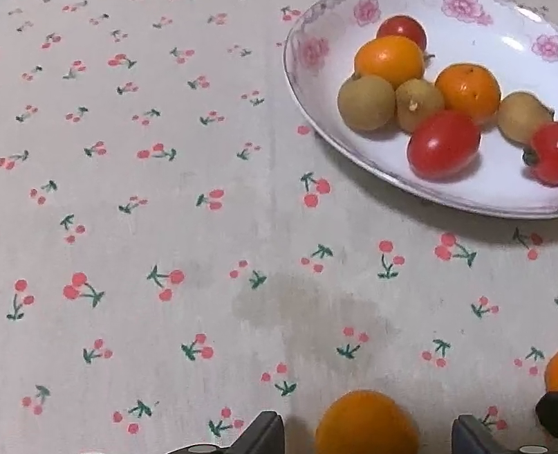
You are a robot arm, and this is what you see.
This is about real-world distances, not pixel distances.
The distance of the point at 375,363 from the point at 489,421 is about 5 centimetres.
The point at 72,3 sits 34 centimetres from the camera.
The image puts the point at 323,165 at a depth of 24 centimetres.
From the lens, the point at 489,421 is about 18 centimetres away.
